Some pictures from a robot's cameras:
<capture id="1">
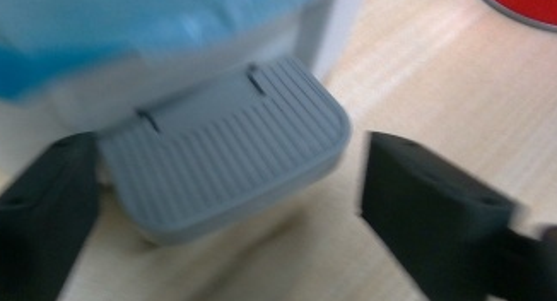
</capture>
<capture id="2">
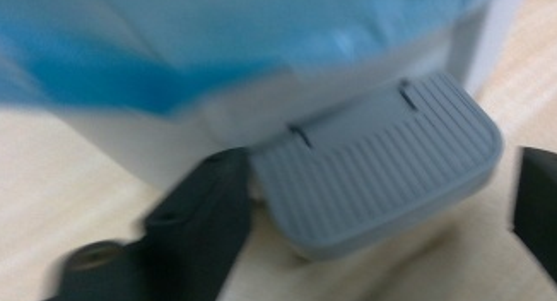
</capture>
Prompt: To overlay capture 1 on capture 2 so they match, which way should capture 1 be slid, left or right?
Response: right

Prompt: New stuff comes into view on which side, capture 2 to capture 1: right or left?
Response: right

